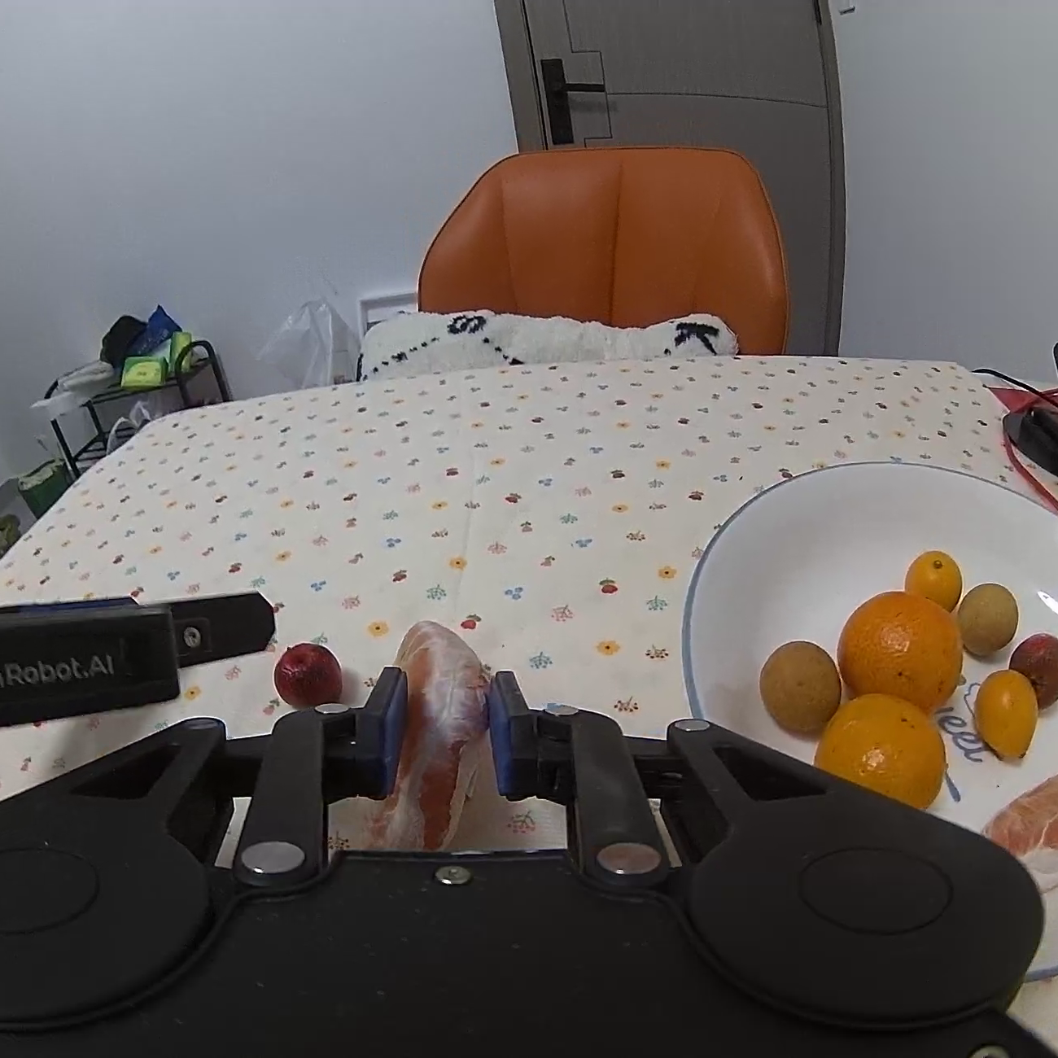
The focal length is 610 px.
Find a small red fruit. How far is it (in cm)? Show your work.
Location: (308, 673)
Edges: (273, 680), (342, 669)
Apparent size = sqrt((342 - 273)**2 + (680 - 669)**2) = 70 px
Actual size ~ 2.5 cm
Distance = focal length * actual size / apparent size = 610 * 2.5 / 70 = 21.8 cm
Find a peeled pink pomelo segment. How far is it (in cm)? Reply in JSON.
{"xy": [441, 717], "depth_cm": 12.1}
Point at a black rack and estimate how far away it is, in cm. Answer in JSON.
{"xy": [134, 391], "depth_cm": 162.9}
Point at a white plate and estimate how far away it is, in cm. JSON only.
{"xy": [841, 521], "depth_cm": 20.1}
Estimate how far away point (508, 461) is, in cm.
32.7
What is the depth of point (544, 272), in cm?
72.0
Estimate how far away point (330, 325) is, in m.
1.48
